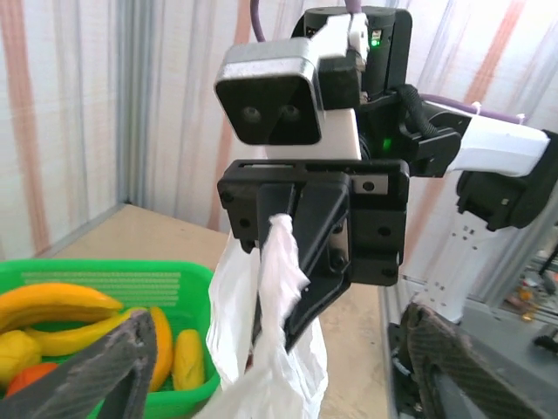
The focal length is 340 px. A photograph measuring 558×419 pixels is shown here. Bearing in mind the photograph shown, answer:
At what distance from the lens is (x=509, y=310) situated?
2.857ft

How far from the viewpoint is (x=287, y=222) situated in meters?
0.13

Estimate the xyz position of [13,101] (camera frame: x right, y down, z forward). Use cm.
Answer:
(-44.8, -18.0, 57.4)

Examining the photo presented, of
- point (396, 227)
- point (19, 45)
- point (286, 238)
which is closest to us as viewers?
point (286, 238)

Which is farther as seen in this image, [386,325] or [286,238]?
[386,325]

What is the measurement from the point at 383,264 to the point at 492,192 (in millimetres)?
355

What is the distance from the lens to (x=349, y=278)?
0.19 meters

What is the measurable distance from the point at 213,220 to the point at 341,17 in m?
0.85

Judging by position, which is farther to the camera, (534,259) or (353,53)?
(534,259)

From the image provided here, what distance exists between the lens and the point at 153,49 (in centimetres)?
81.4

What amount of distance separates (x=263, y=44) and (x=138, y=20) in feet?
2.59

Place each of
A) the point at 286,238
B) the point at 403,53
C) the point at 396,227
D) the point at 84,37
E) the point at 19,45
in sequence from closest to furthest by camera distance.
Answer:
1. the point at 286,238
2. the point at 396,227
3. the point at 403,53
4. the point at 19,45
5. the point at 84,37

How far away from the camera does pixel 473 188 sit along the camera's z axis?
1.533 feet

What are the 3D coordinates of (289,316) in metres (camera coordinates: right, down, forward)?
(0.005, 0.043, 0.133)

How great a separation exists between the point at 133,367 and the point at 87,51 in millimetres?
796

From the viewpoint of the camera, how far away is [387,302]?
802 millimetres

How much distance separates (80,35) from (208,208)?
49.3 cm

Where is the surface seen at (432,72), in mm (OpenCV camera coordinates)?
(333, -285, 717)

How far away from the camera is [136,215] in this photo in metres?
0.91

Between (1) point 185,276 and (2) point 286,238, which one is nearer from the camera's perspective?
(2) point 286,238

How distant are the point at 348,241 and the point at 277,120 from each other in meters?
0.07

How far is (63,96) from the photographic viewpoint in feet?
2.20

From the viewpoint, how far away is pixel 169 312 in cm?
62.5
